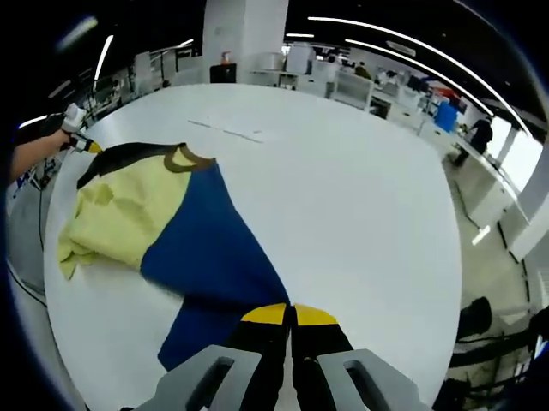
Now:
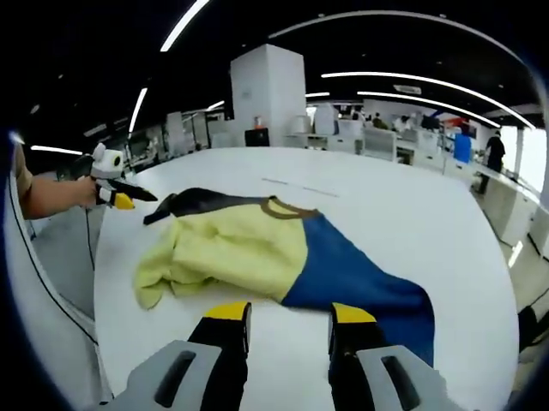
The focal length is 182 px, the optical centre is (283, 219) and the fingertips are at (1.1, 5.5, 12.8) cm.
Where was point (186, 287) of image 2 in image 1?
[84, 258]
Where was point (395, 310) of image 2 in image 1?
[236, 302]
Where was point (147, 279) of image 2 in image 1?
[63, 253]
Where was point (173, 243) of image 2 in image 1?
[76, 212]
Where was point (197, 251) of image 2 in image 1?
[86, 220]
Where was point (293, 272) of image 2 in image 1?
[148, 242]
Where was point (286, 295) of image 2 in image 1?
[139, 269]
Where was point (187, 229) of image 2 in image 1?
[87, 198]
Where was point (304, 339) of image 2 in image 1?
[144, 322]
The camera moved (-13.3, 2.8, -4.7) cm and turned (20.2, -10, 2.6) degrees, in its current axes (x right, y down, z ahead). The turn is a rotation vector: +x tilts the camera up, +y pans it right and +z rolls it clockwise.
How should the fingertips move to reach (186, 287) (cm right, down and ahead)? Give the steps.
Match in image 1: (84, 258)
Lens distortion: too large to triangulate
Depth ≈ 20.2 cm
Right of the camera ≈ -12.7 cm
Down from the camera ≈ 8.9 cm
Offset = (right, down, depth) - fingertips = (-12.7, 8.9, 20.2) - (1.1, 5.5, 12.8) = (-13.8, 3.4, 7.4) cm
Between the fingers? no
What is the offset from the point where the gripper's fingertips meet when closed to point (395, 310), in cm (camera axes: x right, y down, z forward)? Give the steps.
Match in image 1: (236, 302)
Lens distortion: too large to triangulate
Depth ≈ 15.2 cm
Right of the camera ≈ 12.0 cm
Down from the camera ≈ 9.9 cm
Offset = (right, down, depth) - fingertips = (12.0, 9.9, 15.2) - (1.1, 5.5, 12.8) = (10.9, 4.4, 2.4) cm
Between the fingers? no
